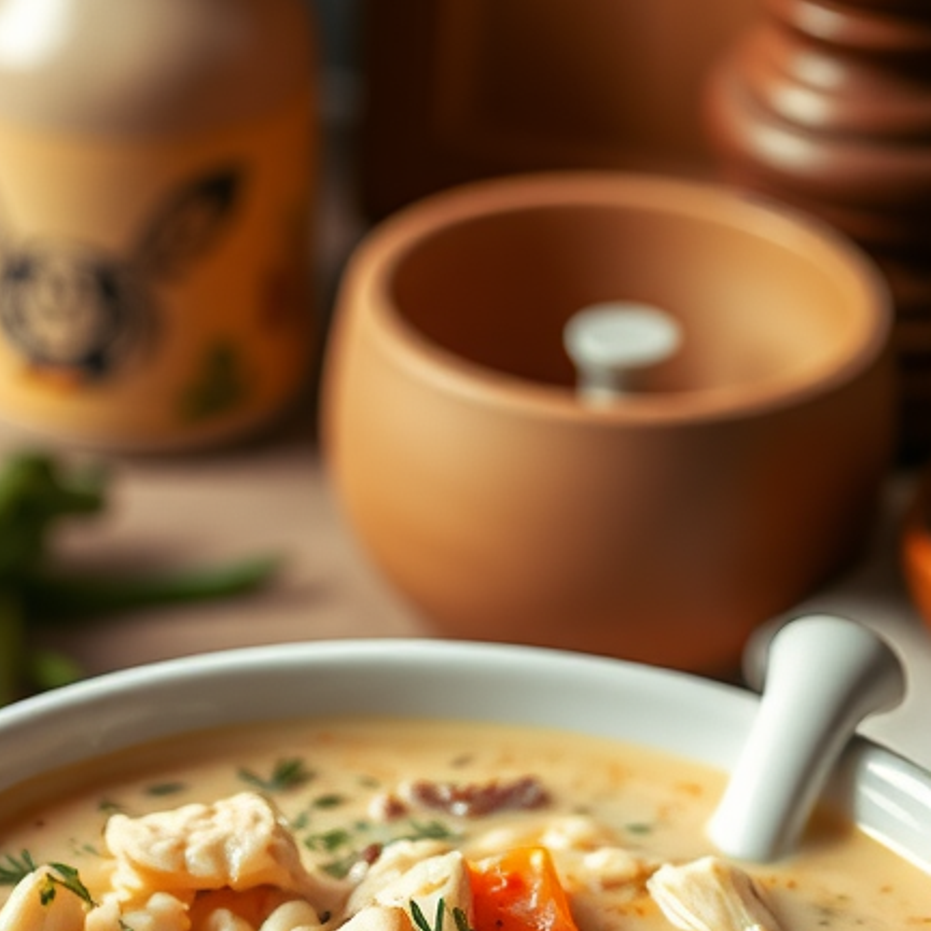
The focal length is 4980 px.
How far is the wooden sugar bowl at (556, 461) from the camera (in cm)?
94.1
